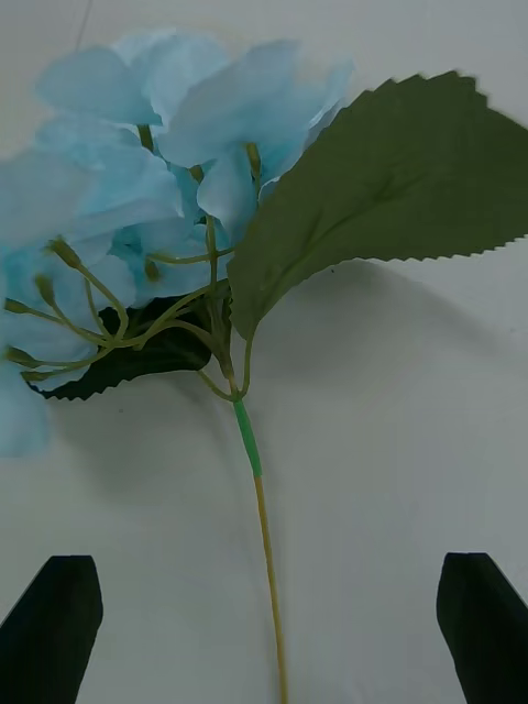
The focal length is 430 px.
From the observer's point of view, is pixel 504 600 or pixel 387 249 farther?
pixel 387 249

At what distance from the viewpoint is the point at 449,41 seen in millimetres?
177

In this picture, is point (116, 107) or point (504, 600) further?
point (116, 107)

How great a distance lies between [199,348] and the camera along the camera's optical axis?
0.564 feet

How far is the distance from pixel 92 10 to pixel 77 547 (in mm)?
243

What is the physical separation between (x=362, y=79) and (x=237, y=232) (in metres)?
0.106

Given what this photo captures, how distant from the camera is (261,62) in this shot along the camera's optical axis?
0.343 feet

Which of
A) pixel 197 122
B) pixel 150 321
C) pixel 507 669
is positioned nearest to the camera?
pixel 507 669

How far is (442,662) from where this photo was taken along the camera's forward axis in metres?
0.175

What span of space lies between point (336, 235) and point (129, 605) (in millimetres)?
178

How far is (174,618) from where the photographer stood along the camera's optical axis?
0.187 m

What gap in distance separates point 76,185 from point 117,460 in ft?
0.426

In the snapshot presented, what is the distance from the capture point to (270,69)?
4.18 inches

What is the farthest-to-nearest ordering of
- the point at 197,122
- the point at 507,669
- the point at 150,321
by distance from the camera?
1. the point at 150,321
2. the point at 197,122
3. the point at 507,669

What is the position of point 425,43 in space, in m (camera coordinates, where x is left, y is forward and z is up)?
(-0.070, 0.178, 0.129)

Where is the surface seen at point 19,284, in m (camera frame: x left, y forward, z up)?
(0.062, 0.110, 0.018)

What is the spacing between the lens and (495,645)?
0.260 ft

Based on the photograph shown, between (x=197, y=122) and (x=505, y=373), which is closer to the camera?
(x=197, y=122)

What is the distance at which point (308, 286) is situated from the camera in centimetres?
18.2

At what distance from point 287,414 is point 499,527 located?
0.097 meters

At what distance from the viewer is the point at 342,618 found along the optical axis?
179 mm

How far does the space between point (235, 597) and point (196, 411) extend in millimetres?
82

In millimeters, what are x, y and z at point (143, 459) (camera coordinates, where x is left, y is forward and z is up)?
(50, 189, -46)
